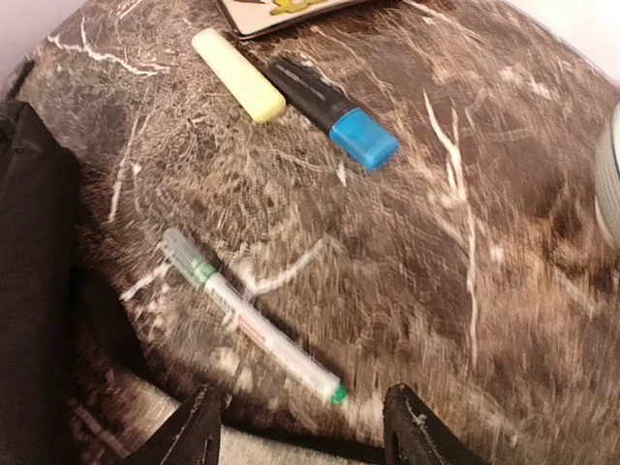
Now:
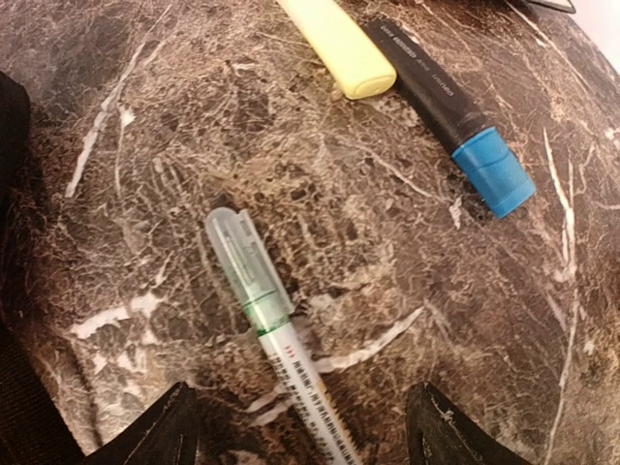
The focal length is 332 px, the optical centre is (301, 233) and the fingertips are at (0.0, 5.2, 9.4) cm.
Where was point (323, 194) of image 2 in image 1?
[251, 184]
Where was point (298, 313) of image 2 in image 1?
[245, 254]
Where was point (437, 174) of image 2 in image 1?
[325, 152]
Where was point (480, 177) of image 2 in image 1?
[348, 145]
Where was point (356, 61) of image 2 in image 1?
[258, 96]
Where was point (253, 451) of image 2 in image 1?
[230, 346]
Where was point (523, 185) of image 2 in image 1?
[380, 140]
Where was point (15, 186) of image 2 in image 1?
[77, 224]
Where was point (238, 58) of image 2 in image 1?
[194, 115]
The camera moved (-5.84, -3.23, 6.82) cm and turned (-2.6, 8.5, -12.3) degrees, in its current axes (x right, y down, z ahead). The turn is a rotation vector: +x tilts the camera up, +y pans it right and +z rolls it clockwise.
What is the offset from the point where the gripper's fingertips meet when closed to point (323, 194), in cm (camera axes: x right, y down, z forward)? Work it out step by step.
In image 1: (251, 184)
Lens distortion: small
Corrected for the turn = (251, 184) rotated by (2.6, -8.5, 12.3) degrees = (213, 151)
Disparity in x = 213 − 323 = -110 px
Pixels from centre = 213 − 301 = -88 px
Depth = (focal length × move right − pixels from centre × move ahead) ÷ disparity = (332 × (-5.84) − (-88) × 6.82) ÷ (-110) = (-1938.88 − (-600.16)) ÷ (-110) = -1338.72 ÷ (-110) = 12.2 cm
Right of the camera = (x − centre x) × depth ÷ focal length = (323 − 301) × 12.2 ÷ 332 = 0.8 cm
Down from the camera = (y − centre y) × depth ÷ focal length = (194 − 233) × 12.2 ÷ 332 = -1.4 cm
From the fingertips = (right, down, depth) − fingertips = (0.8, -1.4, 12.2) − (0.0, 5.2, 9.4) = (0.8, -6.6, 2.8) cm
Between the fingers? no
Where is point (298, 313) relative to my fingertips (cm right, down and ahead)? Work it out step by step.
In image 1: (245, 254)
Lens distortion: small
Corrected for the turn = (245, 254) rotated by (2.6, -8.5, 12.3) degrees = (191, 221)
Disparity in x = 191 − 298 = -107 px
Pixels from centre = 191 − 301 = -110 px
Depth = (focal length × move right − pixels from centre × move ahead) ÷ disparity = (332 × (-5.84) − (-110) × 6.82) ÷ (-107) = (-1938.88 − (-750.2)) ÷ (-107) = -1188.68 ÷ (-107) = 11.1 cm
Right of the camera = (x − centre x) × depth ÷ focal length = (298 − 301) × 11.1 ÷ 332 = -0.1 cm
Down from the camera = (y − centre y) × depth ÷ focal length = (313 − 233) × 11.1 ÷ 332 = 2.7 cm
From the fingertips = (right, down, depth) − fingertips = (-0.1, 2.7, 11.1) − (0.0, 5.2, 9.4) = (-0.1, -2.5, 1.7) cm
Between the fingers? no
